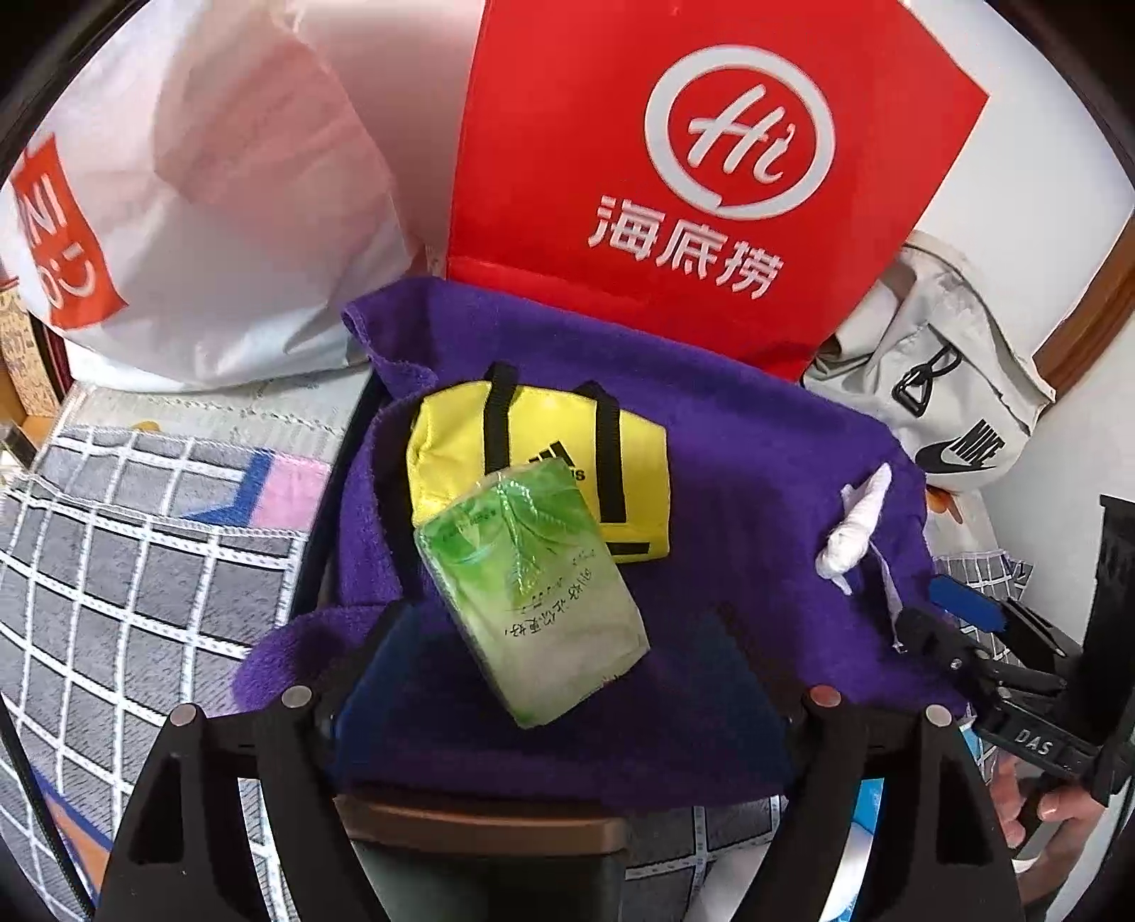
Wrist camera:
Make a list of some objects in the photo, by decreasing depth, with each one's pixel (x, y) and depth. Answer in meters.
purple towel: [760, 464], 0.236 m
white twisted tissue: [848, 543], 0.191 m
yellow bag: [461, 434], 0.163 m
green tissue pack: [521, 562], 0.130 m

